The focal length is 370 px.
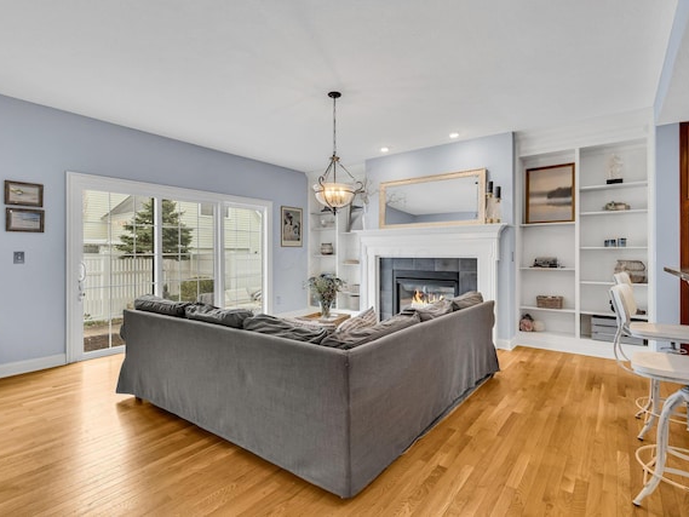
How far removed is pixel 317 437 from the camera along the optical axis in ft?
6.10

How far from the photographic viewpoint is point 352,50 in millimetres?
2757

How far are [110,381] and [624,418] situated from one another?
429cm

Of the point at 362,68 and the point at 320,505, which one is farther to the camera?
the point at 362,68

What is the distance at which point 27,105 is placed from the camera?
12.3 ft

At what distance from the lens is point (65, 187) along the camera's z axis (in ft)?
13.2

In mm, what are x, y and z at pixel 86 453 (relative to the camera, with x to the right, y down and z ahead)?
(-1549, 1172, 2273)

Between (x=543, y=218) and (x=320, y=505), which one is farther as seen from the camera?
(x=543, y=218)

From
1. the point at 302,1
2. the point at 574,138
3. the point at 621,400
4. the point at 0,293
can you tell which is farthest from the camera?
the point at 574,138

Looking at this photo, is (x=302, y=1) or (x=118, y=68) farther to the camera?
(x=118, y=68)

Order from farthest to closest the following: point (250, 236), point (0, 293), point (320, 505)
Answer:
1. point (250, 236)
2. point (0, 293)
3. point (320, 505)

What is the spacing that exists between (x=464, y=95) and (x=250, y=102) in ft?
6.87

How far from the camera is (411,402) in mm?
2271

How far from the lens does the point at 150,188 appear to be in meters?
4.71

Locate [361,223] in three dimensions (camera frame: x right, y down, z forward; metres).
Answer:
(0.31, -0.63, 6.60)

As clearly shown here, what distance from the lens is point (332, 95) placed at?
3505 mm

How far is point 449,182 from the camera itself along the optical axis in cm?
503

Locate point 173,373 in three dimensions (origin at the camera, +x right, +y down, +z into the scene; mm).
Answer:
(-1217, 821, 2686)

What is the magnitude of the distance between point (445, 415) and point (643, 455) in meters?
1.18

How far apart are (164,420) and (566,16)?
12.7ft

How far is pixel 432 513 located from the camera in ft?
5.62

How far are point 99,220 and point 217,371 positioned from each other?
303 cm

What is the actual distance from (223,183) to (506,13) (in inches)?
170
